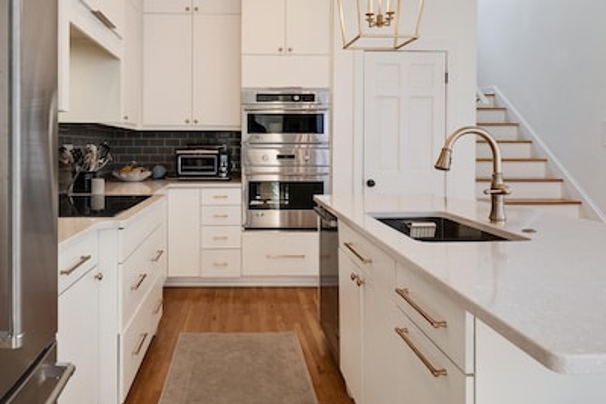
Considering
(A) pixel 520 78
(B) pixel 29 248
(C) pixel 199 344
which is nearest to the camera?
(B) pixel 29 248

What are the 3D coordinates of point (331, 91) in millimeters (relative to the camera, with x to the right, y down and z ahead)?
(220, -872, 3835)

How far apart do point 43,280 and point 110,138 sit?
3.19 meters

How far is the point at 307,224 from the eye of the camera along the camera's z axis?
13.0 feet

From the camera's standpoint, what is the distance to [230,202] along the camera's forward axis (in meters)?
3.84

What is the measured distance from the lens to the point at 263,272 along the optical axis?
13.0 ft

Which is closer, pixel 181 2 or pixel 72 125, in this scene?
pixel 72 125

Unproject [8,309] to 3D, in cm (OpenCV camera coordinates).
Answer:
(-53, 19, 85)

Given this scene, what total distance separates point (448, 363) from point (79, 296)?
1184 mm

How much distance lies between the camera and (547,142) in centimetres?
482

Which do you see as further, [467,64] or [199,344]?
[467,64]

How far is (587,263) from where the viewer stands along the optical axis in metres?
1.29

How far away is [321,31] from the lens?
12.5 feet

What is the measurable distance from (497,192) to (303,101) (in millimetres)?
2264

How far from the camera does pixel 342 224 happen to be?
7.38 feet

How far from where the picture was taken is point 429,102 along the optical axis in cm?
394

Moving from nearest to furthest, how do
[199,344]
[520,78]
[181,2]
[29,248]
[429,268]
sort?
[29,248]
[429,268]
[199,344]
[181,2]
[520,78]

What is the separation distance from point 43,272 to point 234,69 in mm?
3144

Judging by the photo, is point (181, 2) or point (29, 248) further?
point (181, 2)

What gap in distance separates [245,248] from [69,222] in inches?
88.0

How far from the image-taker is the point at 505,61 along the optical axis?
5.54m

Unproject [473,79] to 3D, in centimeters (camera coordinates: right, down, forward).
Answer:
(133, -98, 395)

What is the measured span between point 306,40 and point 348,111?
0.66 meters
